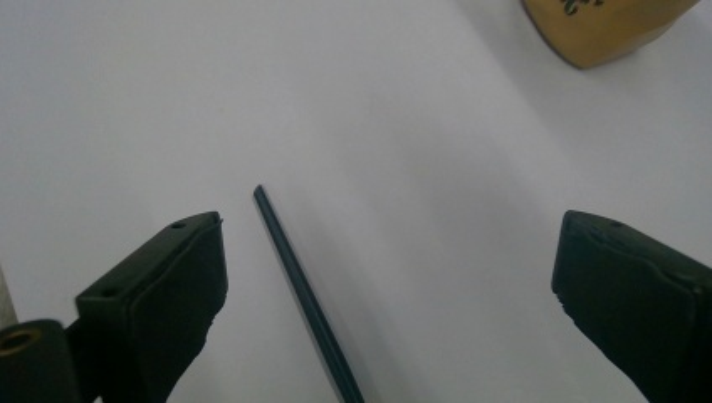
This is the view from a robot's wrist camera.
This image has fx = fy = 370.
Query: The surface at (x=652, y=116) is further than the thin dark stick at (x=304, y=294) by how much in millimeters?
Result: 38
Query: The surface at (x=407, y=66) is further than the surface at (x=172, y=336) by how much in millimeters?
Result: 135
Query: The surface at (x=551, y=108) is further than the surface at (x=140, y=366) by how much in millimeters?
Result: 142
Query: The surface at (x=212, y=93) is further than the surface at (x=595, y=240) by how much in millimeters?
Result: 115
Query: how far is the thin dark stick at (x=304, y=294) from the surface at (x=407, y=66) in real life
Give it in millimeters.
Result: 134
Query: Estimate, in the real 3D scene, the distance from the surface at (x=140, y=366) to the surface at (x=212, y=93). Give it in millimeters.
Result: 161
